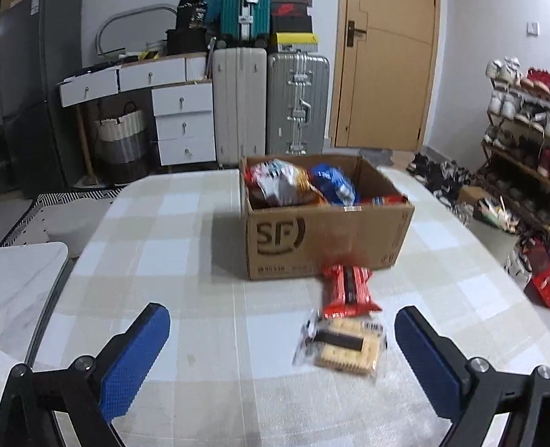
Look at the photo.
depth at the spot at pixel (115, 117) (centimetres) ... 171
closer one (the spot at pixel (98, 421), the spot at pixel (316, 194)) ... spot at pixel (98, 421)
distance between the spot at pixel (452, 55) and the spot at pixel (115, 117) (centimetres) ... 334
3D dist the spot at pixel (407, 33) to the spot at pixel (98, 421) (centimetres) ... 308
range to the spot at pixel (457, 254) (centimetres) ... 46
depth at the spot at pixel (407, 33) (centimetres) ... 197
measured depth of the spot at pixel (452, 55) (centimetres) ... 205
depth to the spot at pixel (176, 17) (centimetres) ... 160
